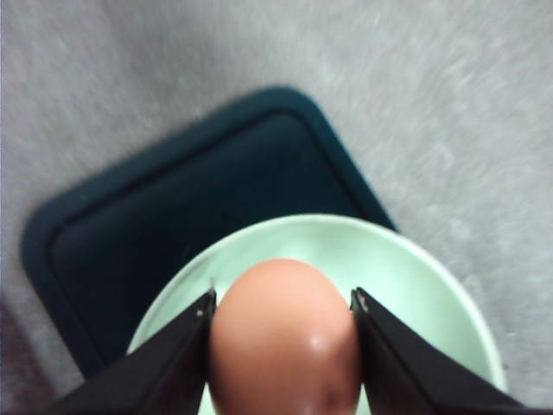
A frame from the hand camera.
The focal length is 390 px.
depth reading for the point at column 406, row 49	22.9 cm
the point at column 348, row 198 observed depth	20.7 cm
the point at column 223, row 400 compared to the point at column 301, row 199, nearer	The point at column 223, row 400
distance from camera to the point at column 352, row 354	10.0 cm
